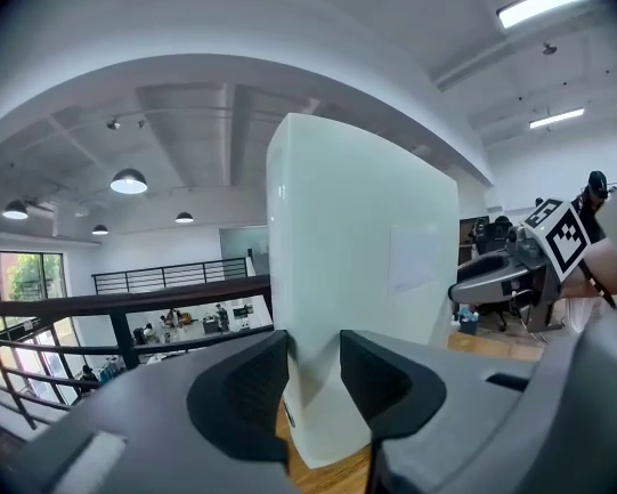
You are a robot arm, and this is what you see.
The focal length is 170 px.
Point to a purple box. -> This image doesn't seem to have a purple box in it.
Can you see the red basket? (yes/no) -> no
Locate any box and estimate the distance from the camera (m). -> (354, 245), 0.11 metres
